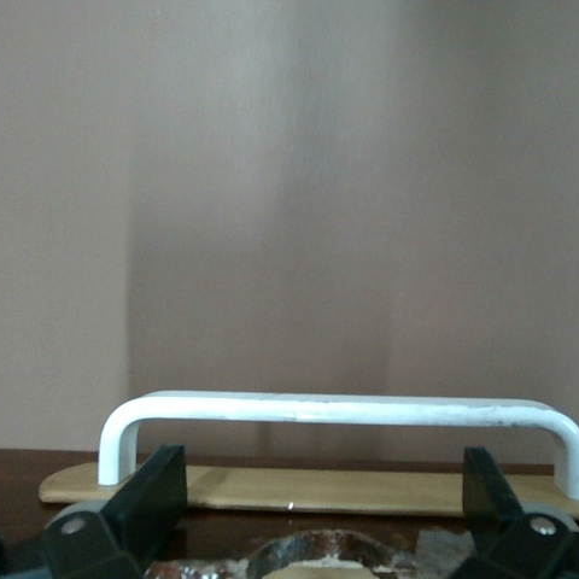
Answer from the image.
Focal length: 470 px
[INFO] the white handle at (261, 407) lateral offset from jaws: left by 0.9in
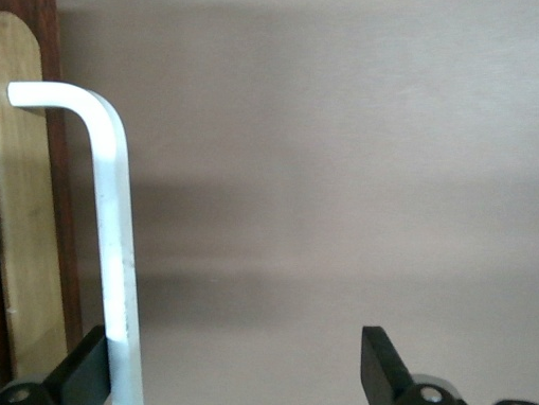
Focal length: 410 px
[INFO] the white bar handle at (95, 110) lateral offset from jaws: left by 1.7in
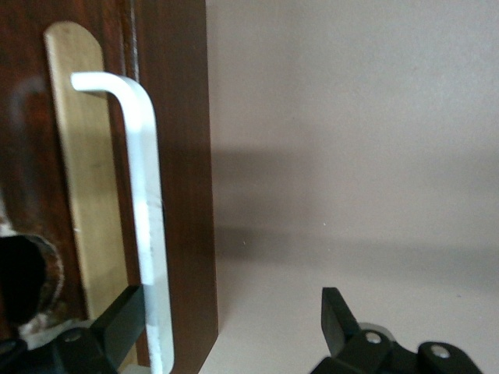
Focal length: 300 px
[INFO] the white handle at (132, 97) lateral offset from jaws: left by 1.5in
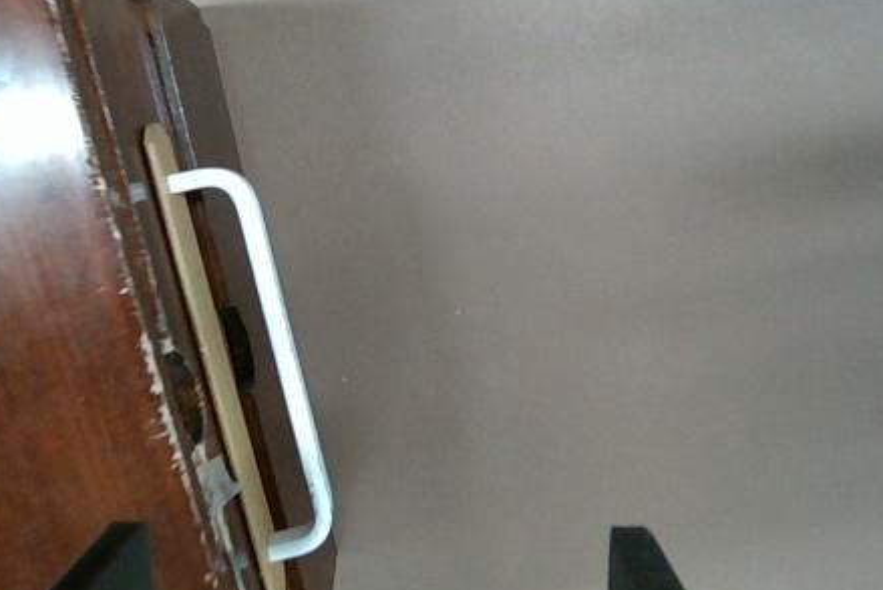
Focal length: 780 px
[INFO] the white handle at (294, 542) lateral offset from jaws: left by 1.8in
